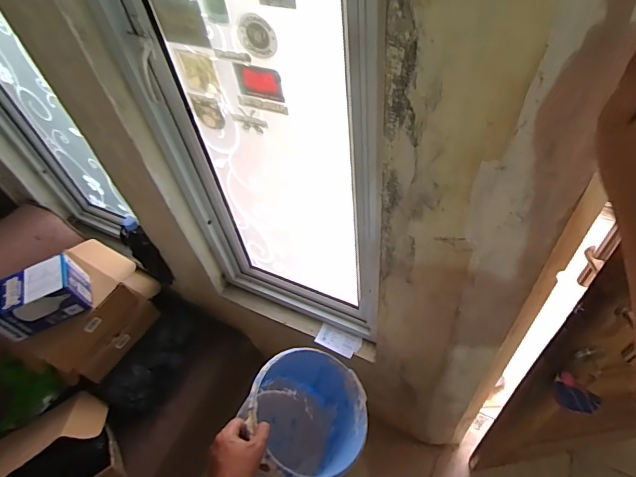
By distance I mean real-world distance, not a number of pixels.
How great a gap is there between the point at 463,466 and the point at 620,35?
1.45 meters

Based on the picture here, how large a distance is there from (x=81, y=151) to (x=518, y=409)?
1.40 m

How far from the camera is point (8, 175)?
142.9 centimetres

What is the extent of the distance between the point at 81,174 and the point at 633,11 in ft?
4.88

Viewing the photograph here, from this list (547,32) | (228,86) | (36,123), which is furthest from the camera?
(36,123)

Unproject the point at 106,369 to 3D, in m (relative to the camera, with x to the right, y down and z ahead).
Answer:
(-0.651, 0.402, 1.311)

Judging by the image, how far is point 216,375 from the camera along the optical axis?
1389 mm

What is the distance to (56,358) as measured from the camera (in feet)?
4.09

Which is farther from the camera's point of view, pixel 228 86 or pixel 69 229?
pixel 69 229

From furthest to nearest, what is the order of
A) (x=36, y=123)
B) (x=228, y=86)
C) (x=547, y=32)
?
(x=36, y=123), (x=228, y=86), (x=547, y=32)

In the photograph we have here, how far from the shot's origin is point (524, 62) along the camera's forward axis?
0.36 meters

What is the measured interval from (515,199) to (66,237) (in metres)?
1.48

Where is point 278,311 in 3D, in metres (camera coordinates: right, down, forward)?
(-0.117, 0.215, 1.228)

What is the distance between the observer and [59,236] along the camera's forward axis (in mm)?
1458

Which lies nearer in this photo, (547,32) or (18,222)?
(547,32)

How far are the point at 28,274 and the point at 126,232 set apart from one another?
0.29 m

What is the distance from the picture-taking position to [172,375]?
1337 mm

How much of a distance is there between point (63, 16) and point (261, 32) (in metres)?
0.31

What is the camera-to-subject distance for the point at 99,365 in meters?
1.29

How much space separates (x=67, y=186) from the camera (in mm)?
1474

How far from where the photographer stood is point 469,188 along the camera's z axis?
1.626 ft

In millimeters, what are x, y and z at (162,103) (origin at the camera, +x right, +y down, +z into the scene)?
(-295, -259, 781)
